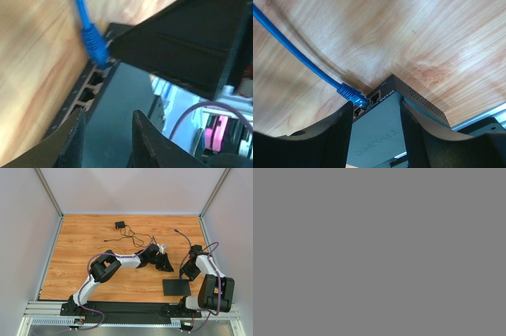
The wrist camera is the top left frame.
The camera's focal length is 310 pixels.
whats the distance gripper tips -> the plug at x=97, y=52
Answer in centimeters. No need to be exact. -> Close to 7 centimetres.
